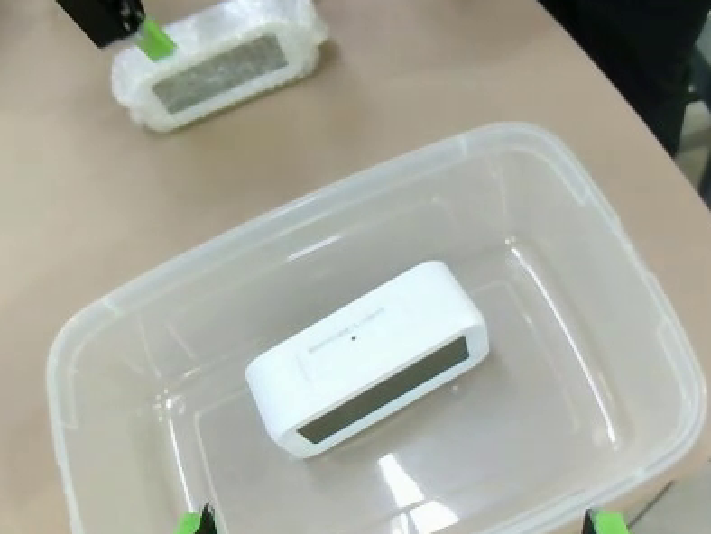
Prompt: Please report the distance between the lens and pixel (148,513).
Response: 387 millimetres

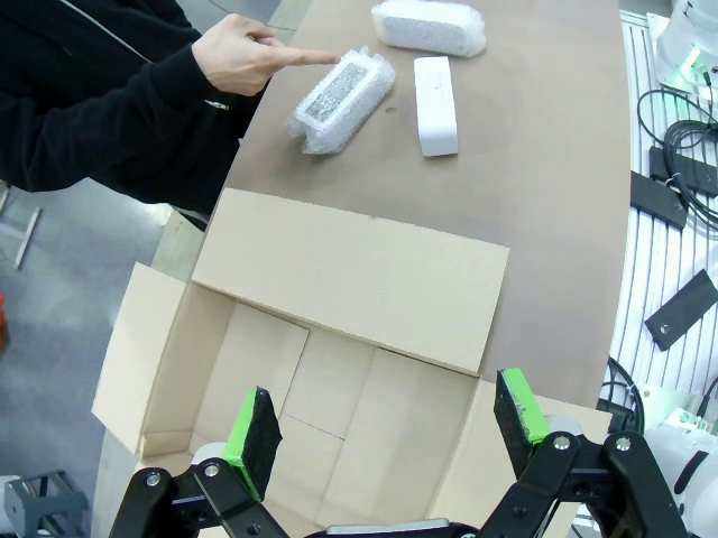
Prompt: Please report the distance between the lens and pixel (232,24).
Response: 385 millimetres

